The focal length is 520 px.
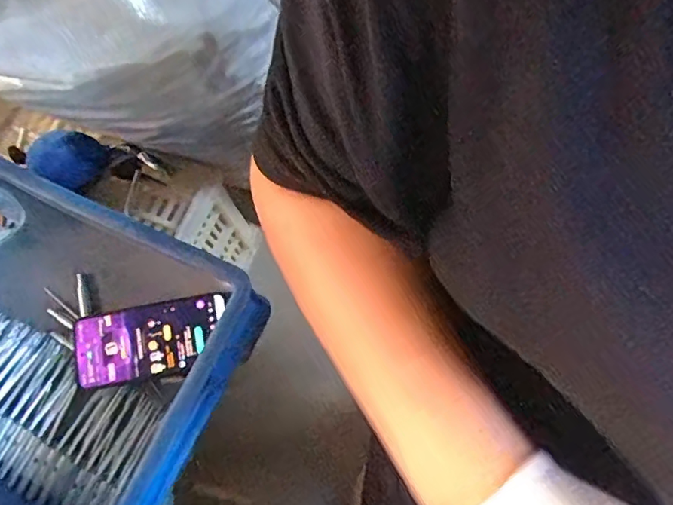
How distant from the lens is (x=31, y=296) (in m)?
0.58

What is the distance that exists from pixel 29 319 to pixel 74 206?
8.53 inches

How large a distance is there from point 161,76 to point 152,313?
0.26 m

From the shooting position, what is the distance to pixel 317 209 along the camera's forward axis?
280mm

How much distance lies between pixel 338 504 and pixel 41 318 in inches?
19.73

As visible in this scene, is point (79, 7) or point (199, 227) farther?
point (199, 227)

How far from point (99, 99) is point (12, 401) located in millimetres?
339

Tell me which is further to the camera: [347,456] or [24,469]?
[347,456]

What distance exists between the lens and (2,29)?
1.012 ft

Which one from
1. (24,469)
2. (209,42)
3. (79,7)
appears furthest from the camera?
(24,469)

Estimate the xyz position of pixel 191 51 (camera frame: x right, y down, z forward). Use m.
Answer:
(-0.105, -0.145, 0.374)

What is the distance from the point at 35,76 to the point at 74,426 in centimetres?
36.4

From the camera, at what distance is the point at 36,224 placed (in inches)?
23.16

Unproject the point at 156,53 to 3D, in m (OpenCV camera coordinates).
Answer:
(-0.123, -0.136, 0.353)

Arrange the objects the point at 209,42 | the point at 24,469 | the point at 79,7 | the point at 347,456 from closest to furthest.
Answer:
the point at 79,7
the point at 209,42
the point at 24,469
the point at 347,456

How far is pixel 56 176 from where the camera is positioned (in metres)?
0.57

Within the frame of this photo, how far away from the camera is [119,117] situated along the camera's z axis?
438 mm

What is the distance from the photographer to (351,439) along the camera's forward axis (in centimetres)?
79.5

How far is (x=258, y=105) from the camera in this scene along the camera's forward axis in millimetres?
490

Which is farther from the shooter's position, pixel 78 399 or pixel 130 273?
pixel 130 273

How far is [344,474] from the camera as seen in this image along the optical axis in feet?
2.58

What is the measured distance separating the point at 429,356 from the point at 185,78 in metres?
0.28

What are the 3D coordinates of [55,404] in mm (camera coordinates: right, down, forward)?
(-296, 159, 540)
